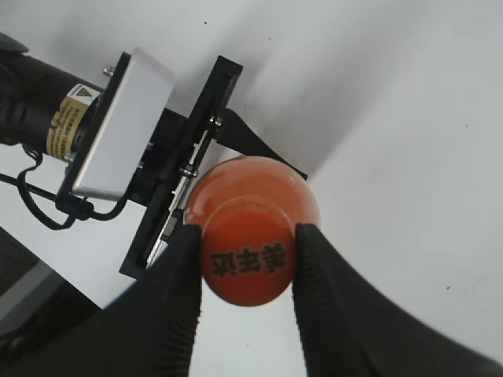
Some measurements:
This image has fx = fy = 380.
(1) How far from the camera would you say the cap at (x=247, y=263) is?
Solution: 11 cm
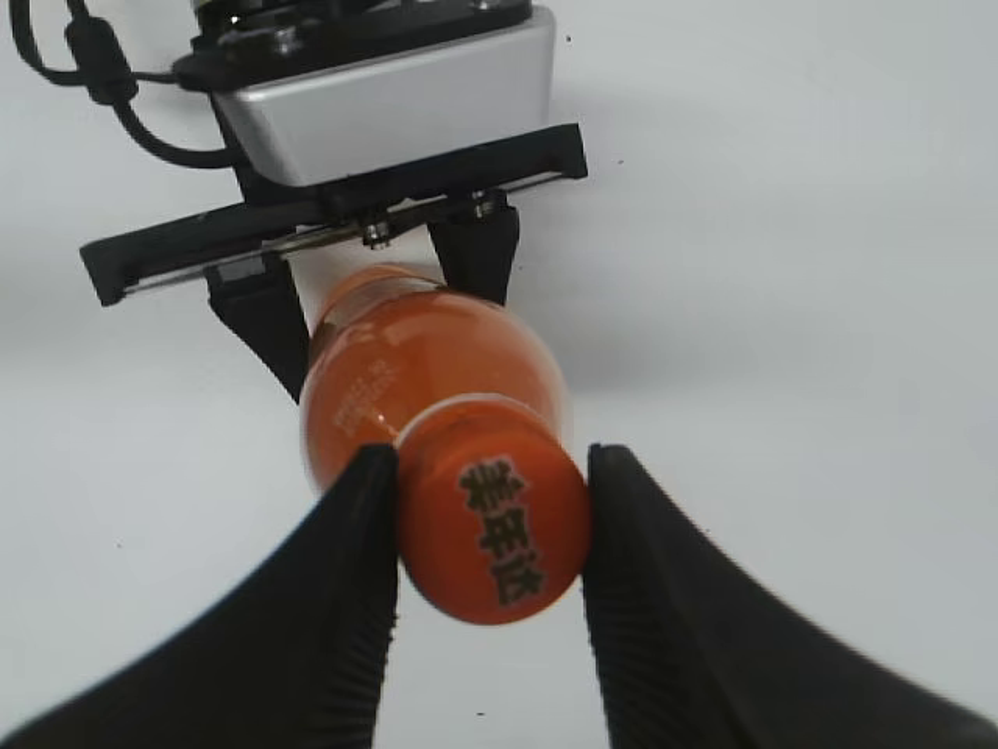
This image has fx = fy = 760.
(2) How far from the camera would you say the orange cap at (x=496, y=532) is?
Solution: 11 cm
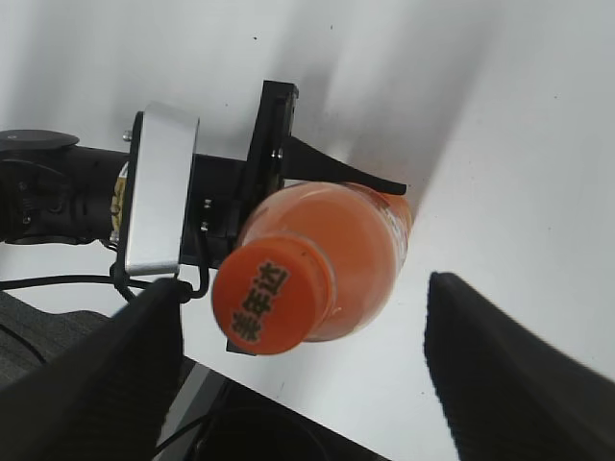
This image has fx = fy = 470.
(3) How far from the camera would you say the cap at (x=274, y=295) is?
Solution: 12 cm
